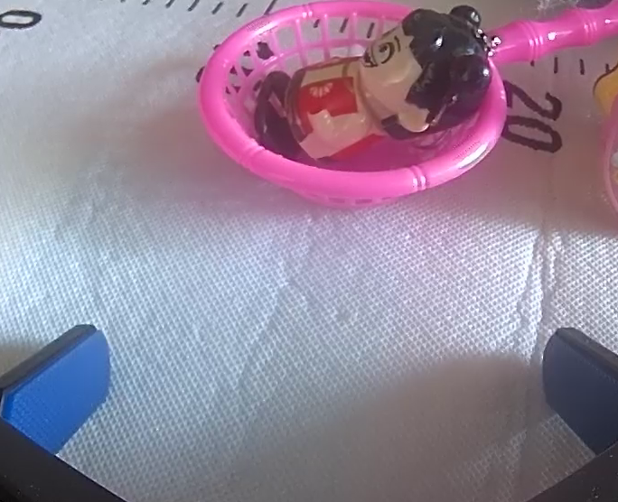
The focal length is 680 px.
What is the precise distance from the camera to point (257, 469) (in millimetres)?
141

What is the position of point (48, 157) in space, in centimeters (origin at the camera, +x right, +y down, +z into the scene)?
(-8.1, -2.8, 19.8)

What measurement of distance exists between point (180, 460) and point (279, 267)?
5.6cm

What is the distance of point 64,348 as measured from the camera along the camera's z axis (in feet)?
0.413

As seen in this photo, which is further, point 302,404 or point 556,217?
point 556,217

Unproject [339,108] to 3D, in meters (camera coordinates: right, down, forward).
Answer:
(0.008, -0.037, 0.172)

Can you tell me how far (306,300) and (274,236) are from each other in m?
0.022

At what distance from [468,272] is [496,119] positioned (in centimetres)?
4.0

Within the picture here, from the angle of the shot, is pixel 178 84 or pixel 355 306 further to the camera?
pixel 178 84

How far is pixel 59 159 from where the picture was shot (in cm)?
19.7

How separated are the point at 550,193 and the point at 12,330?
153 mm

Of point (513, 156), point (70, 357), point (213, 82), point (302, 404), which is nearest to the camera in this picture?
point (70, 357)

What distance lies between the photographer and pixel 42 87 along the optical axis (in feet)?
0.717

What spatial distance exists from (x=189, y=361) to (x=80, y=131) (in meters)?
0.091

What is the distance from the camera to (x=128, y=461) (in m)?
0.141

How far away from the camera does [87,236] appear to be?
0.587 feet

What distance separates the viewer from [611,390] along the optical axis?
0.109 metres

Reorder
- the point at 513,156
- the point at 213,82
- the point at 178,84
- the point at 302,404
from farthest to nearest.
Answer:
the point at 178,84 → the point at 513,156 → the point at 213,82 → the point at 302,404

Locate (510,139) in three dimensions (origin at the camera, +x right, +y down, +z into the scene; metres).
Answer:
(0.062, -0.034, 0.202)

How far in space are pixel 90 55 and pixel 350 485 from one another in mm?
174

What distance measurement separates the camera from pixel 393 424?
0.147m

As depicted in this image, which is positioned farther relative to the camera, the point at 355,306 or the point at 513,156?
the point at 513,156

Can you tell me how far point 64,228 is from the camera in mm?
181
